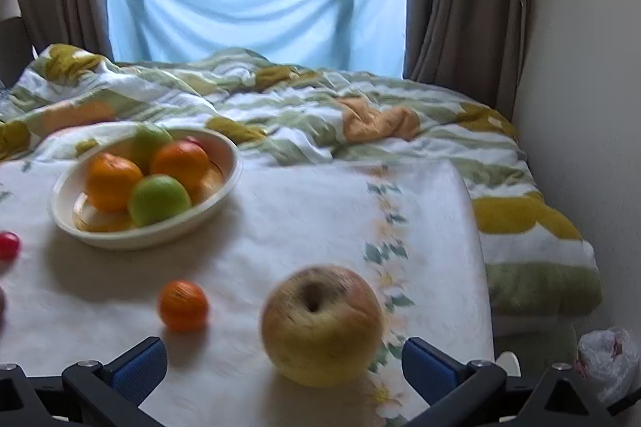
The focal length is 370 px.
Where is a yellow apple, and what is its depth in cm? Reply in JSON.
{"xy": [322, 327], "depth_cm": 18.5}
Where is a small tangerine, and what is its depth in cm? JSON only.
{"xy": [182, 305], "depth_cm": 23.3}
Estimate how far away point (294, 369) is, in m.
0.189
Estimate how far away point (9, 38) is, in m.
1.124
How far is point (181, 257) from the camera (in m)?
0.299
